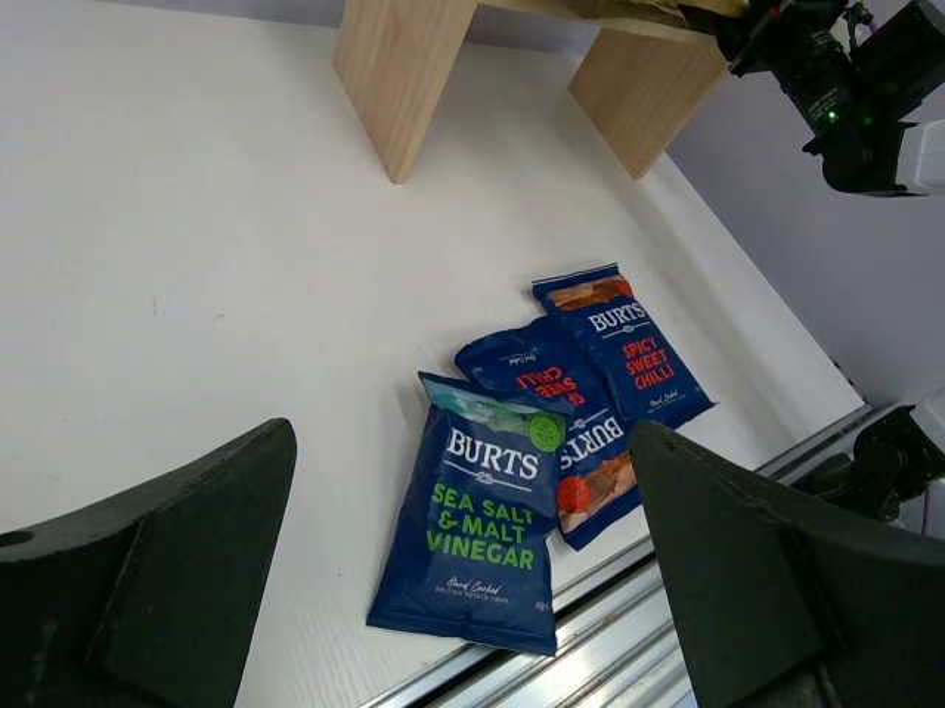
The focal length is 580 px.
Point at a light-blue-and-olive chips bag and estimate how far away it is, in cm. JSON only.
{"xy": [467, 571], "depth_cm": 39.0}
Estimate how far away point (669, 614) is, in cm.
46.8
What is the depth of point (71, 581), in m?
0.065
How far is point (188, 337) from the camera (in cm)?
42.9
